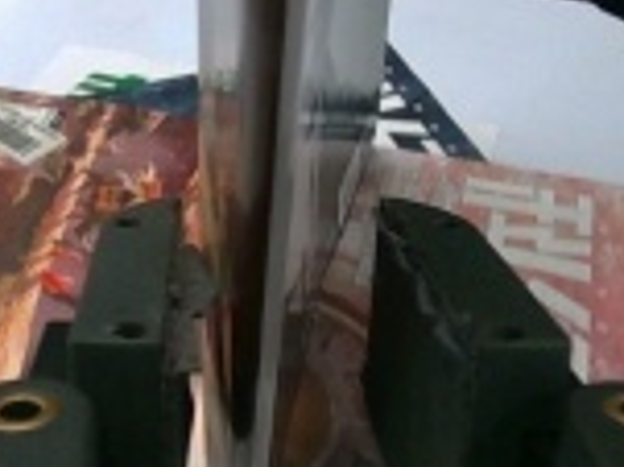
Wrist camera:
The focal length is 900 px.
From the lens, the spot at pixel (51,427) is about 6.8 centimetres away.
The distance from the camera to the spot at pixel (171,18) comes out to 43.7 centimetres.
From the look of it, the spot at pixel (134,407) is 7.6 centimetres from the camera.
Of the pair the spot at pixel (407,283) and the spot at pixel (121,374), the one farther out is the spot at pixel (407,283).
